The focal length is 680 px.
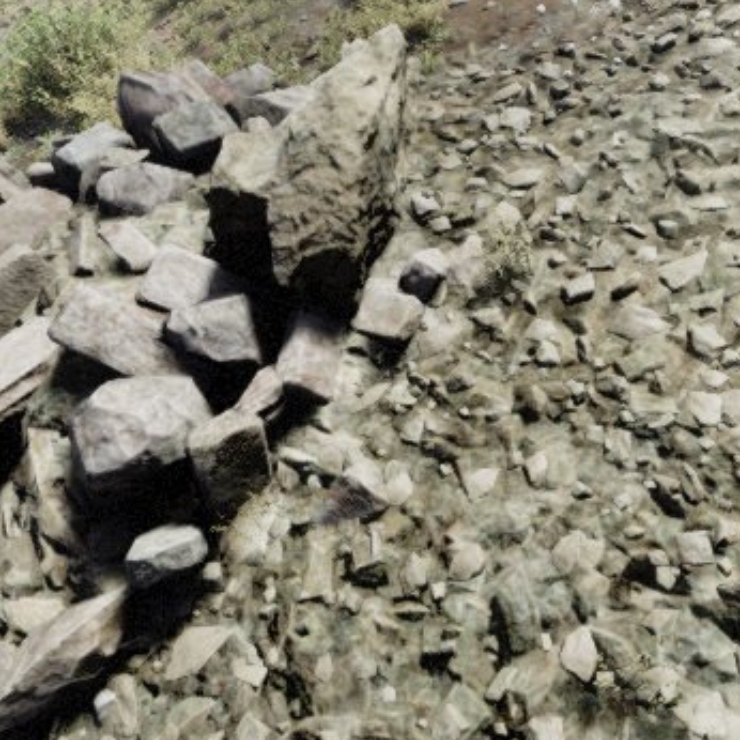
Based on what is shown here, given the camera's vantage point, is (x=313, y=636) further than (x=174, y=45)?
No

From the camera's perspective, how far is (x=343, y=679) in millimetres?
2733

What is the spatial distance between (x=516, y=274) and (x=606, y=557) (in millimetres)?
1517

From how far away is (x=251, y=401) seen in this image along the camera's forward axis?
3.22 m

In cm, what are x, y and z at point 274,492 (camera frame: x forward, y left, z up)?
(334, 43, -59)

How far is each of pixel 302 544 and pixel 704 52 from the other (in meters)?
3.38

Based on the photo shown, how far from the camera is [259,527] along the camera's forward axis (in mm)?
3252

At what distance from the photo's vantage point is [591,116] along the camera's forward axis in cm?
377

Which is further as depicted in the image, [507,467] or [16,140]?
[16,140]

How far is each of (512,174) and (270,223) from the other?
1.41 m

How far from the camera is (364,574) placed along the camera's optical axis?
9.60 ft

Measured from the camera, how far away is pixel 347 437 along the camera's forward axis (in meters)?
3.35

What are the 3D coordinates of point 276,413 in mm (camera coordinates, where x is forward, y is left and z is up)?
(3324, 412, -212)

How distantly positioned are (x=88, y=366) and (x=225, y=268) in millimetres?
832

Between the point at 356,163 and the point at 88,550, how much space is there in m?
2.16

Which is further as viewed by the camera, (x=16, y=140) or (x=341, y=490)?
(x=16, y=140)

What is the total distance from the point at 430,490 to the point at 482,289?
1.07 meters

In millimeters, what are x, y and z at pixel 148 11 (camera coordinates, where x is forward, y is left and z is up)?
(7479, 2145, 3589)

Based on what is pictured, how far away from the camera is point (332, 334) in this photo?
11.5ft

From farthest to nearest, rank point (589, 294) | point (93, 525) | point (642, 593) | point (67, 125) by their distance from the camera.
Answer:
point (67, 125) → point (93, 525) → point (589, 294) → point (642, 593)

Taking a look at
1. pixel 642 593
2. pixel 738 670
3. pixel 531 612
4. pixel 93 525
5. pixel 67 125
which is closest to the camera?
pixel 738 670

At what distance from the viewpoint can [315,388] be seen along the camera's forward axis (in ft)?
11.0

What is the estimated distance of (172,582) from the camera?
3.30 m
